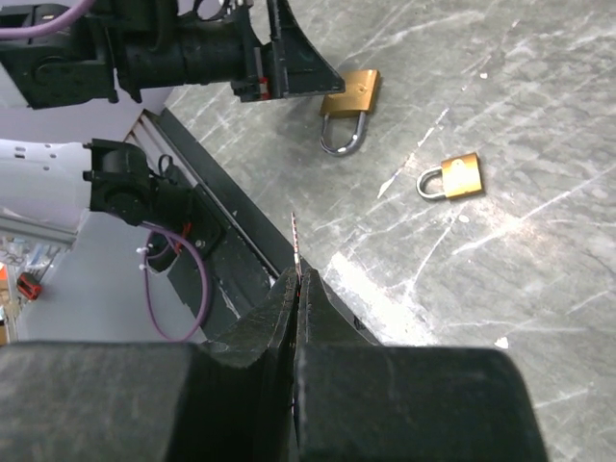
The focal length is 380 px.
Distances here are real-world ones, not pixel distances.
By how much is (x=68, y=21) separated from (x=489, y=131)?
360 mm

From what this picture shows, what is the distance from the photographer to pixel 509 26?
0.36 metres

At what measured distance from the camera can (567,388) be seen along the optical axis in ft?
0.85

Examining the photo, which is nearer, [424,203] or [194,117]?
[424,203]

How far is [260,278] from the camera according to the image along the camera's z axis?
0.45 metres

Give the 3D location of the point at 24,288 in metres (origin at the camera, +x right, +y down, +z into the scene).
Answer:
(-0.618, 0.126, 0.797)

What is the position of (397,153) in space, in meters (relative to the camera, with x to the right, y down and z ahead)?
(0.085, -0.078, 0.390)

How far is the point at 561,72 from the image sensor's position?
319 mm

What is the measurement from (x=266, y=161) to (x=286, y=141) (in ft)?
0.12

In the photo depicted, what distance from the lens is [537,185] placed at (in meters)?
0.31

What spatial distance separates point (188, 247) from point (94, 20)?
0.29 metres

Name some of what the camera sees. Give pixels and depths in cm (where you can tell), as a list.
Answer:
- smaller padlock [460, 176]: 33.3 cm
- key [295, 245]

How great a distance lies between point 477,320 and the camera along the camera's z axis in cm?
30.5

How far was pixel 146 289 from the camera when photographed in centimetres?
56.8

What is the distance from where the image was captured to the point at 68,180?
0.41 meters

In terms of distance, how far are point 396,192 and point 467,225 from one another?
79 millimetres

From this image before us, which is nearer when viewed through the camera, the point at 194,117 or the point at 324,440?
the point at 324,440

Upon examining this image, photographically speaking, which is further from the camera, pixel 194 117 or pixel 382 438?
pixel 194 117
